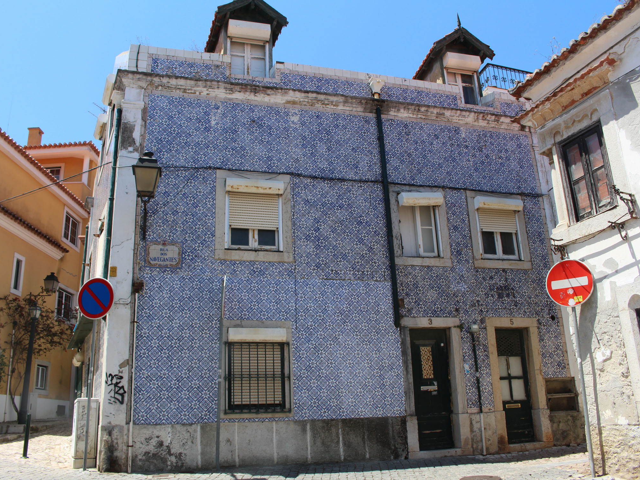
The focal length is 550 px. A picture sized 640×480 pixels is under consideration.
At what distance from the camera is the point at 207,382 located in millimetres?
8307

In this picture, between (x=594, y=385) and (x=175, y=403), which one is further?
(x=175, y=403)

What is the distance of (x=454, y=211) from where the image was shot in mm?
10513

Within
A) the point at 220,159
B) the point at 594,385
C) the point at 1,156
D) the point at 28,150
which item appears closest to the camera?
the point at 594,385

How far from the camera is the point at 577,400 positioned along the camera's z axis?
10023 mm

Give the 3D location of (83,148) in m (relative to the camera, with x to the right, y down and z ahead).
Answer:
(-9.84, -3.81, 22.98)

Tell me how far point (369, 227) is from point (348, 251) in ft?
2.09

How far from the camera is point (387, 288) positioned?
9.60m

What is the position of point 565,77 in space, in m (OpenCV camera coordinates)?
(3.38, -2.23, 7.64)

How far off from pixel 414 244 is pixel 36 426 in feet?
35.2

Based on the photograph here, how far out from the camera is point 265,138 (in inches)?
387

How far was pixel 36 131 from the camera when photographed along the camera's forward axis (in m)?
25.0

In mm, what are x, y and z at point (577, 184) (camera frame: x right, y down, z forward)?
(3462, -743, 7478)

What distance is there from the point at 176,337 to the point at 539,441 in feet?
21.2

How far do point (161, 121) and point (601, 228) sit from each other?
693cm

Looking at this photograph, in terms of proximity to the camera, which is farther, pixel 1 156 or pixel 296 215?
pixel 1 156

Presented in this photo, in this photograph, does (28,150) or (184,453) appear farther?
(28,150)

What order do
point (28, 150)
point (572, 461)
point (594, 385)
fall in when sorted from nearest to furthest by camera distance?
point (594, 385)
point (572, 461)
point (28, 150)

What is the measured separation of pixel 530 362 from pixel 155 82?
8.32m

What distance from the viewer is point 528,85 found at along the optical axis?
8.10 m

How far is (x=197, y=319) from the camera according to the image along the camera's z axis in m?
8.52

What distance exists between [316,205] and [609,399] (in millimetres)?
5306

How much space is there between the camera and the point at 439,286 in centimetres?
992
